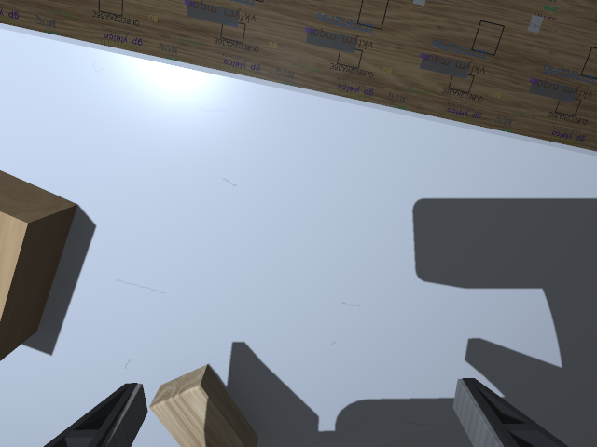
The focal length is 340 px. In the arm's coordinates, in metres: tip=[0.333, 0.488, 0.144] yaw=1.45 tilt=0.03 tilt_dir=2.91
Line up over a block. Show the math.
Block: at (201, 413)
Where the gripper would land: (298, 300)
Gap right in the picture: about -0.044 m
Gap up in the picture: about -0.049 m
Picture right, in the arm's axes = (cos(yaw), sin(yaw)) = (cos(1.45), sin(1.45)) = (0.121, 0.993)
Picture up, in the arm's axes = (-sin(yaw), cos(yaw)) = (-0.993, 0.121)
Move = gap right * picture right + gap up * picture up = -0.044 * (0.121, 0.993) + (-0.049) * (-0.993, 0.121) = (0.043, -0.050) m
Target = tip + move = (0.333, 0.488) + (0.043, -0.050) = (0.376, 0.438) m
Distance to move = sqrt(0.043^2 + (-0.050)^2) = 0.066 m
Already lined up (within 0.02 m)? 0.066 >= 0.02, so no
